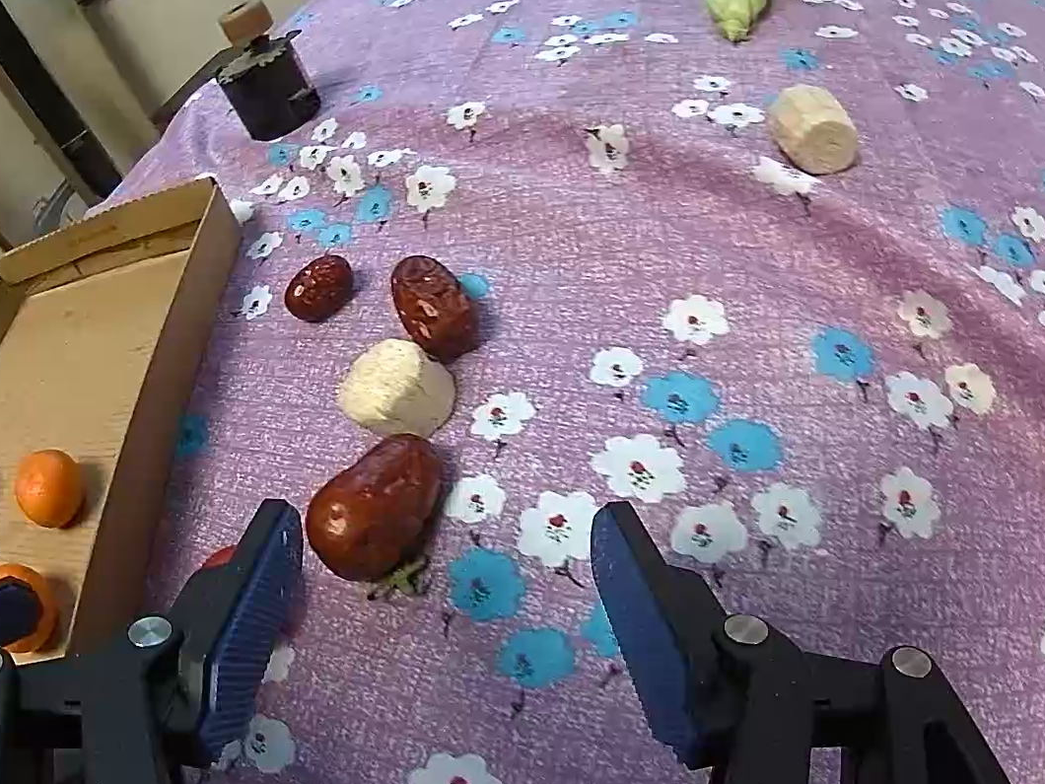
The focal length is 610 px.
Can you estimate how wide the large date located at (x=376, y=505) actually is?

Roughly 47 millimetres

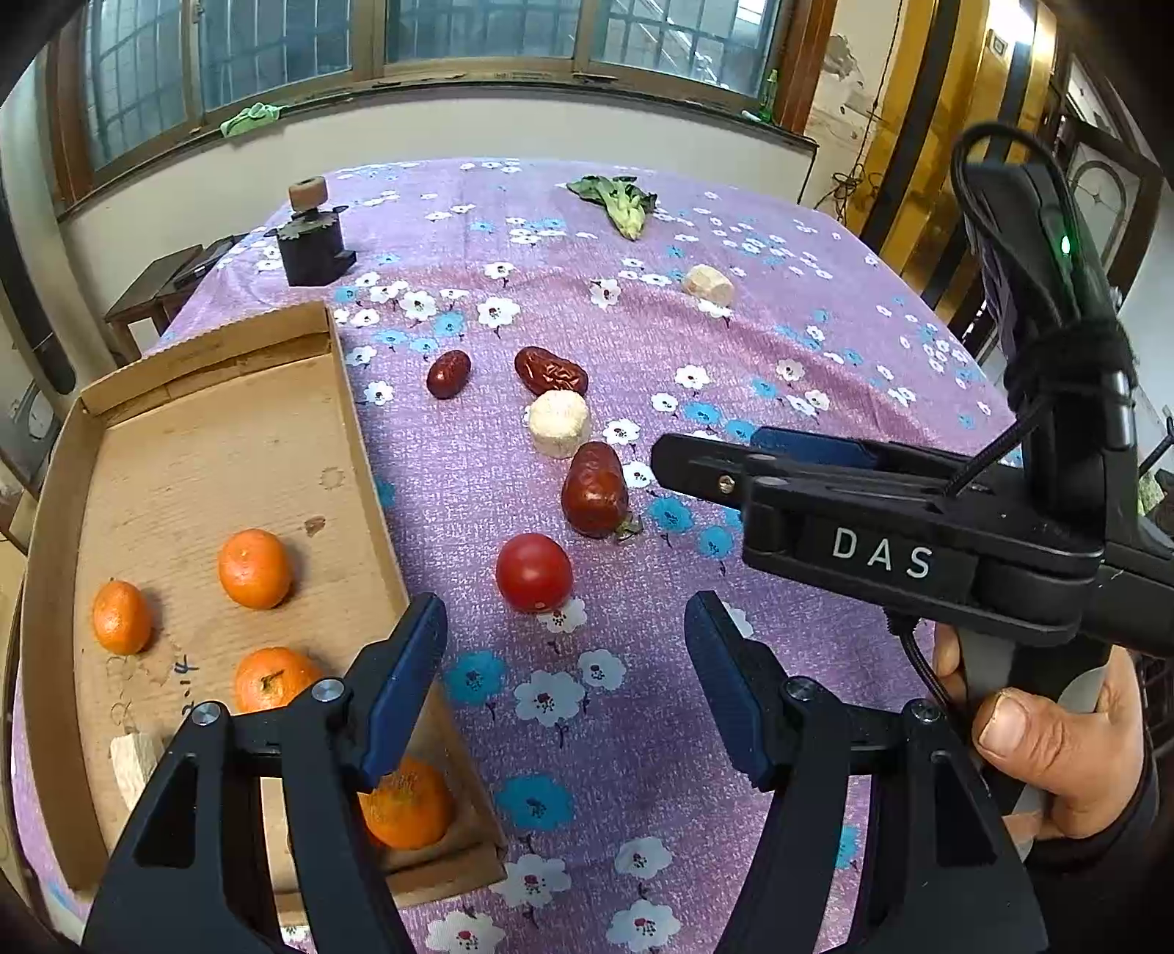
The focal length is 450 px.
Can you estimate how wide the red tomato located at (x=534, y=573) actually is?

Roughly 30 millimetres

